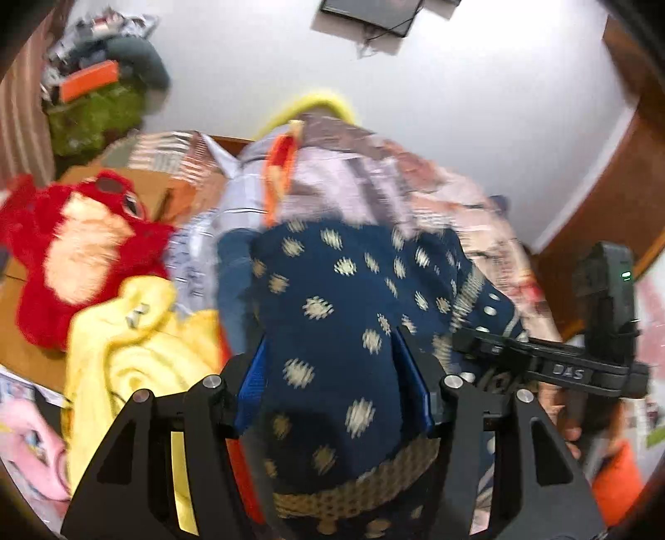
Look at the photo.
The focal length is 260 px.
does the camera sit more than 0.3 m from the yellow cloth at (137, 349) No
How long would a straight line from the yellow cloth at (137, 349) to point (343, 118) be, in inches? My estimate is 50.0 in.
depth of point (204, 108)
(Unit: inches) Depth: 39.8 in.
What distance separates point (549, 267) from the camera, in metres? 1.606 m or so.
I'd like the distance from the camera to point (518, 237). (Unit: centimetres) Maybe 176.4 cm.
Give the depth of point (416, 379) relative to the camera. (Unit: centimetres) Close to 7.8 cm.
